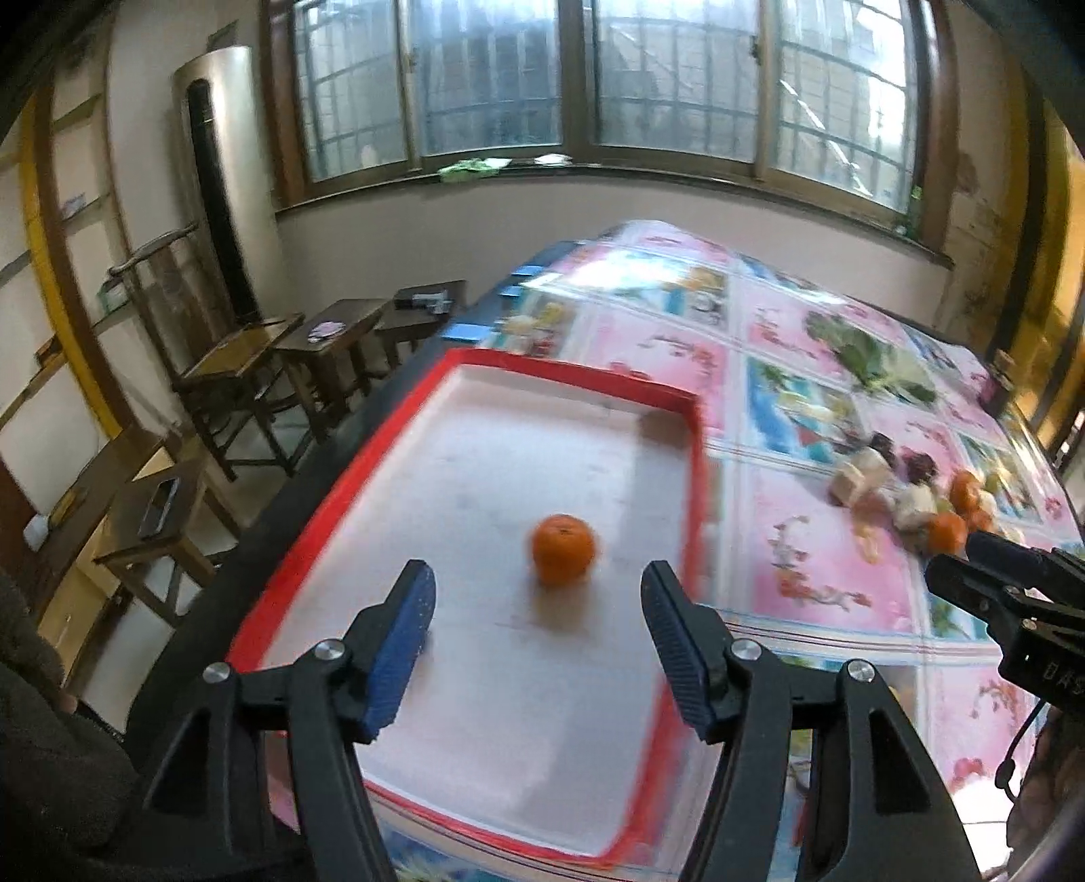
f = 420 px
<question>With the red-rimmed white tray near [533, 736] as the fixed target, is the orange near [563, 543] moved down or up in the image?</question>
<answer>Down.</answer>
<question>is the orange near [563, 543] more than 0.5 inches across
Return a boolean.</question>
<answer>True</answer>
